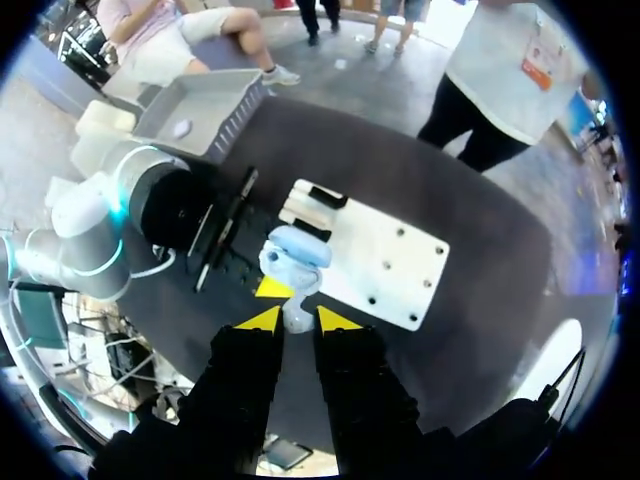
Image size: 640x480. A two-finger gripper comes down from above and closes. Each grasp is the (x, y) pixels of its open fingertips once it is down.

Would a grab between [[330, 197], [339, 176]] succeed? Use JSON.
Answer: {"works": false, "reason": "finger_hits_object"}

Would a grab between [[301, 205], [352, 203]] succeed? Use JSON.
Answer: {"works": false, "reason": "slips"}

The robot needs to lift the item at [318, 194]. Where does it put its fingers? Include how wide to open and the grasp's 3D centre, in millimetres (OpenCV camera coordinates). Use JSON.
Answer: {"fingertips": [[323, 211], [333, 190]], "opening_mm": 40, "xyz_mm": [34, -53, 344]}

